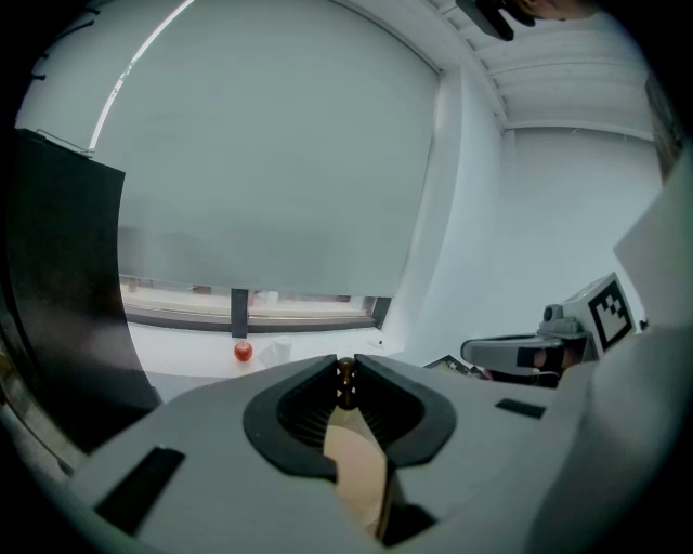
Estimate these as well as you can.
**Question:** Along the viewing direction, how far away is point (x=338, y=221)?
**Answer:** 72.4 cm

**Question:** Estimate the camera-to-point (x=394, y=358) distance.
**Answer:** 94.6 cm

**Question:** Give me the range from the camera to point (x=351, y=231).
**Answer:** 77.0 cm

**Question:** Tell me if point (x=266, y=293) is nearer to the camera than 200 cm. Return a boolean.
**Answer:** true

